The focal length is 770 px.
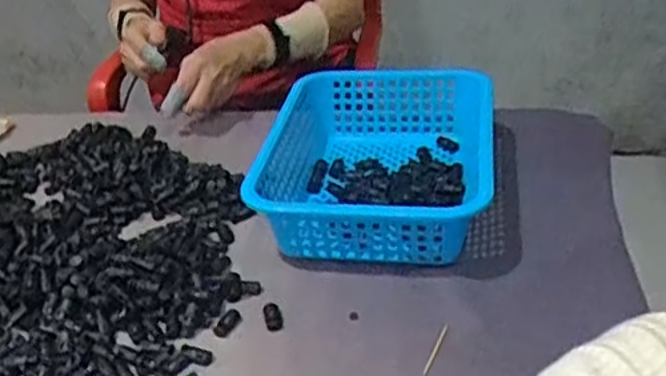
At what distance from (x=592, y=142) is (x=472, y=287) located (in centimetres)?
30.6

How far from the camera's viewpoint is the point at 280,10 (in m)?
1.068

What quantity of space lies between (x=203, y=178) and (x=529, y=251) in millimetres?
345

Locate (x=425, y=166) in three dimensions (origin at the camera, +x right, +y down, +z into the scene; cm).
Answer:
(10.1, -2.4, 84.1)

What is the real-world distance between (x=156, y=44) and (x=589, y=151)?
0.569m

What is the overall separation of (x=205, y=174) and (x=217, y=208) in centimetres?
5.2

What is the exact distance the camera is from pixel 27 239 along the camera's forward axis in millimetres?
727

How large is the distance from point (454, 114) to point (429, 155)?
6.1cm

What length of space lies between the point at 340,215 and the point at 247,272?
108 mm

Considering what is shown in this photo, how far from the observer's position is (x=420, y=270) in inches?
27.55

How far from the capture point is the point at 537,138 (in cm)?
91.0

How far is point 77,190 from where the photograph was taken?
33.39 inches

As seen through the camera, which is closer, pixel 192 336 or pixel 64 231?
pixel 192 336

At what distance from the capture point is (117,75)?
3.800ft

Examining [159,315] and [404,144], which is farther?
[404,144]

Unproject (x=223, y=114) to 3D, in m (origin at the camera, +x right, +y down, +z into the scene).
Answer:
(-0.141, -0.095, 0.977)

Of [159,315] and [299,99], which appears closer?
[159,315]

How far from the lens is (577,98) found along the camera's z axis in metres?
1.901

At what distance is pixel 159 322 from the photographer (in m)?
0.648

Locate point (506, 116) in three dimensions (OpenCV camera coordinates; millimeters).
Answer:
(208, -85, 928)

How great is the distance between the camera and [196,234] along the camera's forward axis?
76.3cm

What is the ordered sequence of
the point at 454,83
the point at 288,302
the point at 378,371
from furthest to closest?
1. the point at 454,83
2. the point at 288,302
3. the point at 378,371

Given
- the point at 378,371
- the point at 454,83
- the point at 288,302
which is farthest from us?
the point at 454,83
